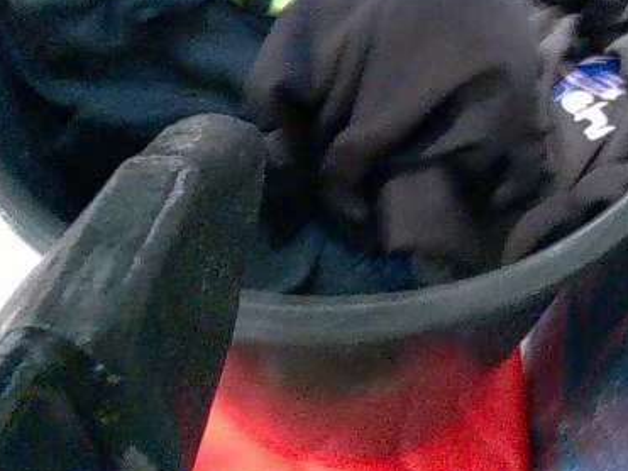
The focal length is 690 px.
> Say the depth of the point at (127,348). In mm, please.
64 mm.
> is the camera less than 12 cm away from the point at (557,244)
No.
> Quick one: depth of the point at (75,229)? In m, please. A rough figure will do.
Its depth is about 0.07 m.
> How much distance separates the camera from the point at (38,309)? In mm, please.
Its depth is about 62 mm.
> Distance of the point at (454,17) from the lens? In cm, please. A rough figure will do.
Approximately 19 cm.
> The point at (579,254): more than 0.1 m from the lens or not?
Yes.
